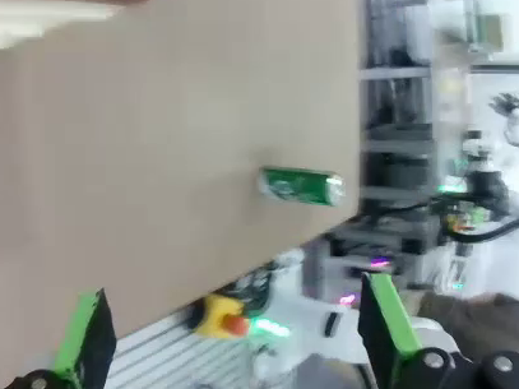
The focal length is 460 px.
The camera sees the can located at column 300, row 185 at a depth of 67 centimetres.
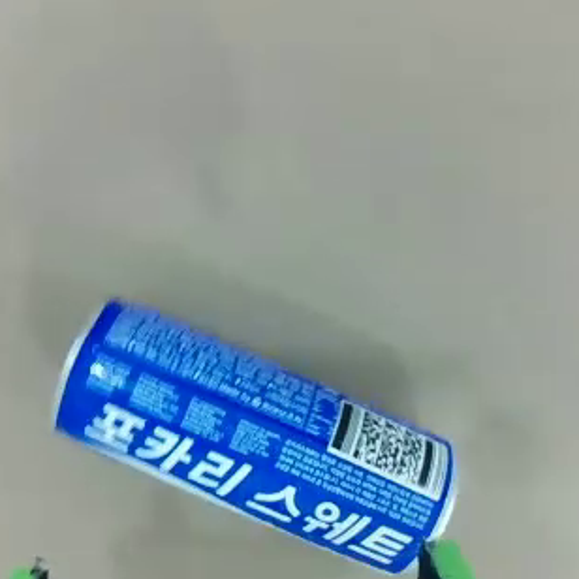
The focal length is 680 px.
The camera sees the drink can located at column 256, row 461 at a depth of 20 centimetres.
